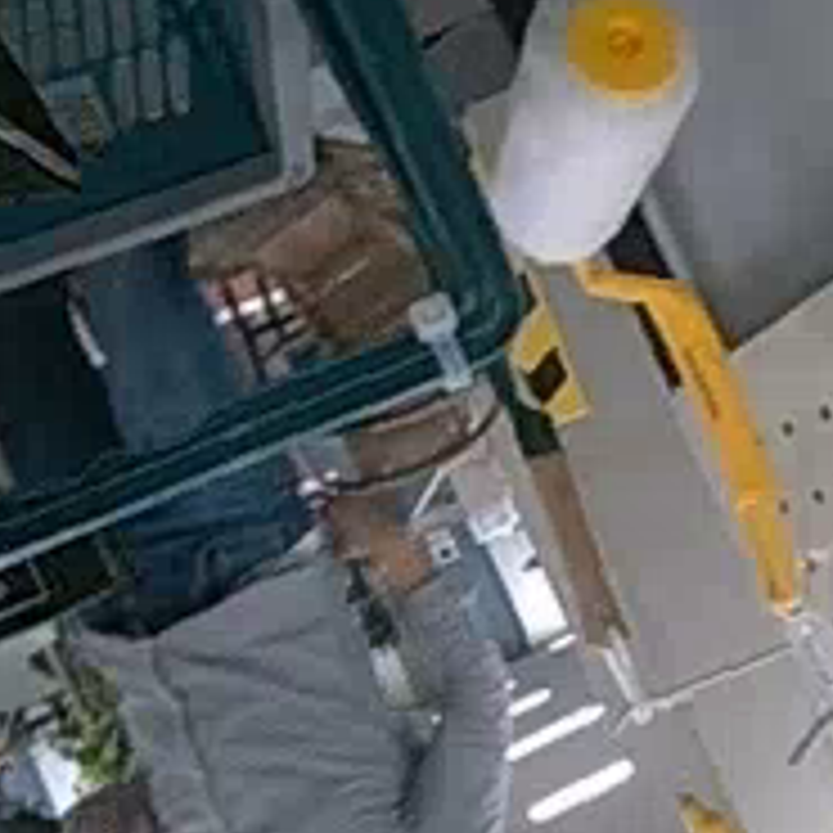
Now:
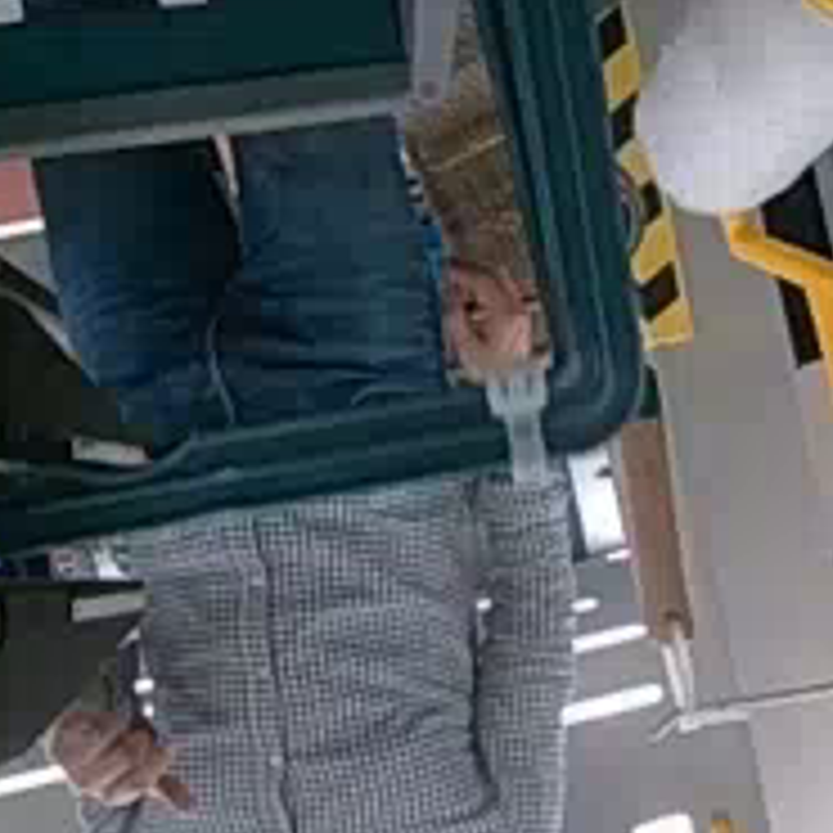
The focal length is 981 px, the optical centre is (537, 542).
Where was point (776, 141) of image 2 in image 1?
[600, 195]
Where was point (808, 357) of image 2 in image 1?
[679, 382]
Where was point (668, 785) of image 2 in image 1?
out of view
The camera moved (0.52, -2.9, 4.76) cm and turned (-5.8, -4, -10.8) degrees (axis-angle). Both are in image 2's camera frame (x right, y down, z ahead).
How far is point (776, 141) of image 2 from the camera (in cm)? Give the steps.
Same point in image 1: (600, 195)
Lens distortion: small
Without the rotation = (600, 195) rotated by (5.8, 4, 10.8) degrees = (750, 101)
Parallax in y = 101 − 141 = -40 px
Pixels from centre = 101 − 542 = -441 px
Depth = (focal length × move down − pixels from centre × move ahead) / parallax = (981 × (-2.9) − (-441) × 4.76) / (-40) = (-2844.9 − (-2099.16)) / (-40) = -745.74 / (-40) = 18.6 cm
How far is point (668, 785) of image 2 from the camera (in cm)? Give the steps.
Same point in image 1: out of view, so can't triangulate
Estimated depth ≈ 342.4 cm
